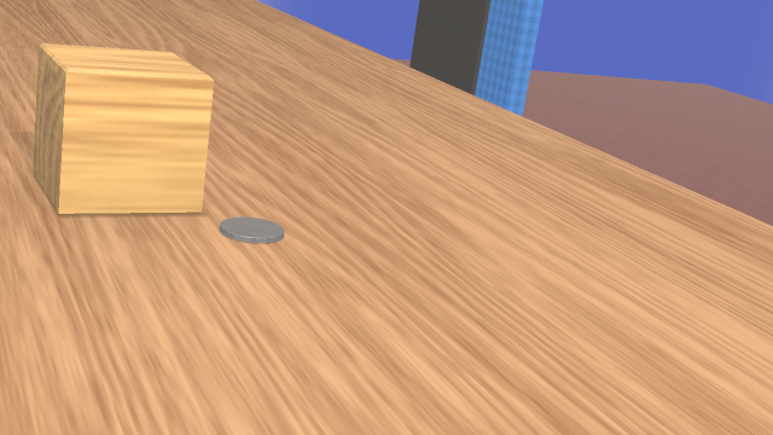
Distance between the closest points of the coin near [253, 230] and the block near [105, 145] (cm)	1.2
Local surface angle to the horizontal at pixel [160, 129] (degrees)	90
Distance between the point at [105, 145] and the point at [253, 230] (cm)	5.3
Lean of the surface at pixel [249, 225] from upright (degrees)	90
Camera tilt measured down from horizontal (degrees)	16
